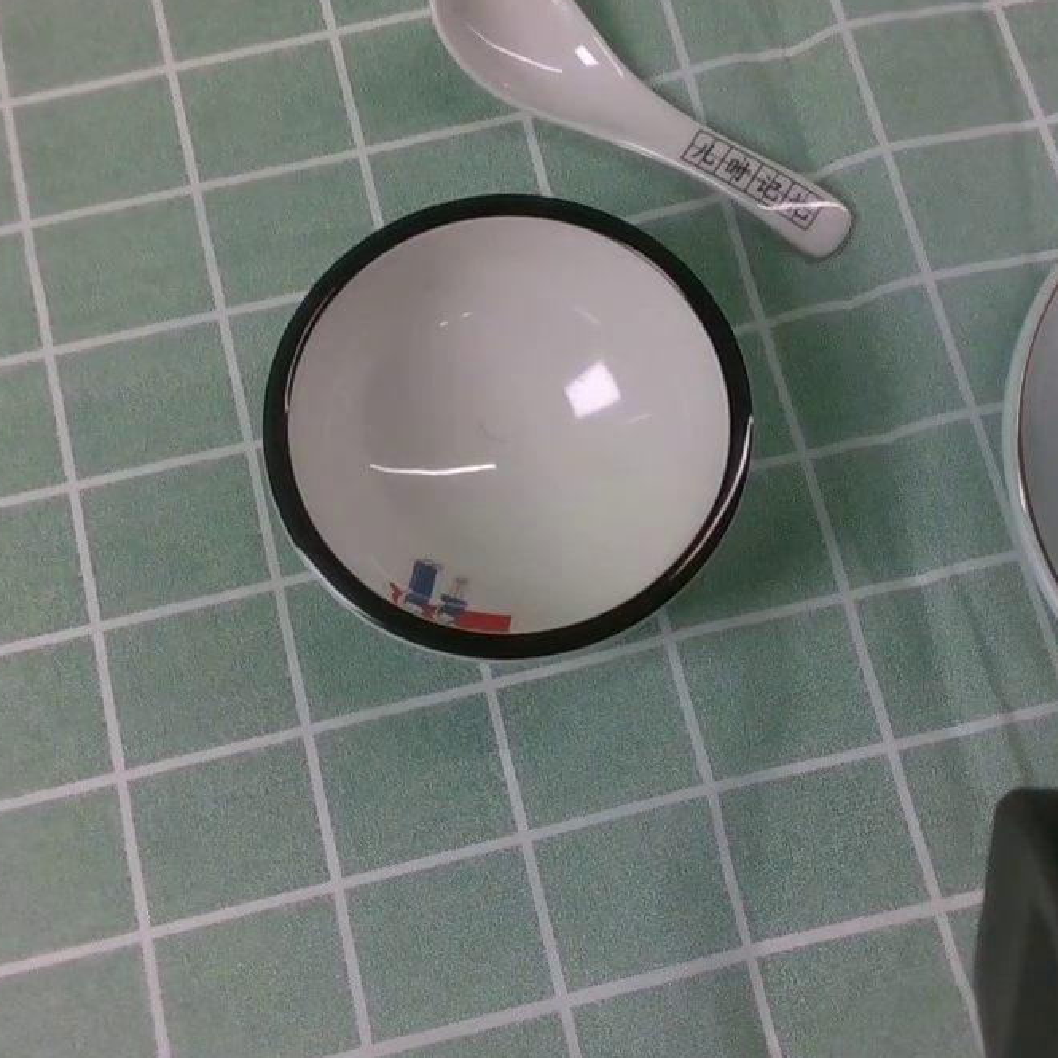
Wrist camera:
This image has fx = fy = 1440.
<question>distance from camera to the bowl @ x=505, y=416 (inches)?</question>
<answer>Approximately 14.2in.</answer>
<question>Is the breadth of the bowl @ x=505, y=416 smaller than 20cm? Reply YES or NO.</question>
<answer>YES</answer>
